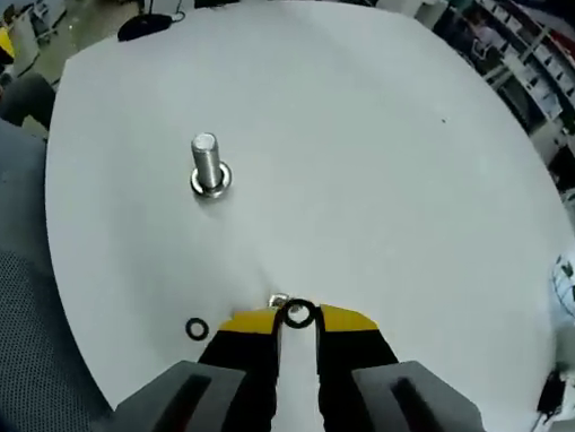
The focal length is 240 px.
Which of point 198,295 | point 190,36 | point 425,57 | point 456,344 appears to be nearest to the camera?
point 198,295

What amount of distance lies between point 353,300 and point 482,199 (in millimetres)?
288

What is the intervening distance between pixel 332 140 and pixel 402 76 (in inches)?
10.63

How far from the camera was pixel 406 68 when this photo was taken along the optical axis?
0.385 meters

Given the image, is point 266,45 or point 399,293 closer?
point 399,293

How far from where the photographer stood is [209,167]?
0.170 m

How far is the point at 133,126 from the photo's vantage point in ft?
0.721

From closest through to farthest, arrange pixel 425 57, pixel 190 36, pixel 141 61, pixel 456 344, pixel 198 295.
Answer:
1. pixel 198 295
2. pixel 456 344
3. pixel 141 61
4. pixel 190 36
5. pixel 425 57

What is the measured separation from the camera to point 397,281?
21.4 centimetres

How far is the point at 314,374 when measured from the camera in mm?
170

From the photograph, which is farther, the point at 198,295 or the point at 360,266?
the point at 360,266

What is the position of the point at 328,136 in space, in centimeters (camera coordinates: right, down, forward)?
(4.7, -9.1, 26.2)

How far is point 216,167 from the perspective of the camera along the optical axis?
0.176m

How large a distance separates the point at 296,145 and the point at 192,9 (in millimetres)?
447

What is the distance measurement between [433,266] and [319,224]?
0.142 m

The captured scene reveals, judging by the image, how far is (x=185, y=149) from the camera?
0.221 metres

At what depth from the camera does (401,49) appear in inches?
16.84

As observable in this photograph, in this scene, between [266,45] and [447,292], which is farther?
[266,45]

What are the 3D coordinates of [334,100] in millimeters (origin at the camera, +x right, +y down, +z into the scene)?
(64, -155, 290)

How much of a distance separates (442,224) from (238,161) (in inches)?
9.78

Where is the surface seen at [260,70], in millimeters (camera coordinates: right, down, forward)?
(-38, -200, 286)

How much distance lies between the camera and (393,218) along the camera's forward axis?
23.8cm
